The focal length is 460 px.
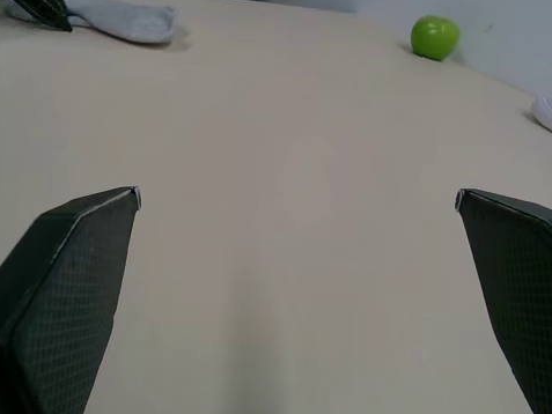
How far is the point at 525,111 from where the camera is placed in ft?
1.873

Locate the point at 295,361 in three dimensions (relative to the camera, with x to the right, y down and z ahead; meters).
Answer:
(0.007, 0.058, 0.174)

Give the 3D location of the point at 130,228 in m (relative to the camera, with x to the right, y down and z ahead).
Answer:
(-0.032, 0.005, 0.099)

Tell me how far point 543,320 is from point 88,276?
0.239 ft

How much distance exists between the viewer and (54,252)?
0.065m

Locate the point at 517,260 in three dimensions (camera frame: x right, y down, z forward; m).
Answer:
(0.041, 0.009, 0.078)

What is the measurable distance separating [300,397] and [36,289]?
0.123 m

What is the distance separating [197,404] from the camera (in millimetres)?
152

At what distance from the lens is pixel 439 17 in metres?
0.706

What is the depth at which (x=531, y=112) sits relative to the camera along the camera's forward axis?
22.45 inches

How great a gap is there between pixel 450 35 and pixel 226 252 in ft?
2.064

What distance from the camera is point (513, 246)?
0.262 ft

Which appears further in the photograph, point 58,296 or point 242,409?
point 242,409

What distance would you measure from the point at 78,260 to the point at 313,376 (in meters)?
0.121

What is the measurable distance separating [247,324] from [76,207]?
118 mm

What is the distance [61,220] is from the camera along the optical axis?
2.83 inches

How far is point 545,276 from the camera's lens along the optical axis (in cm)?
7.1

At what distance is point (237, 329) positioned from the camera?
0.593 feet

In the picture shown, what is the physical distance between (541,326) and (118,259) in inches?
2.98
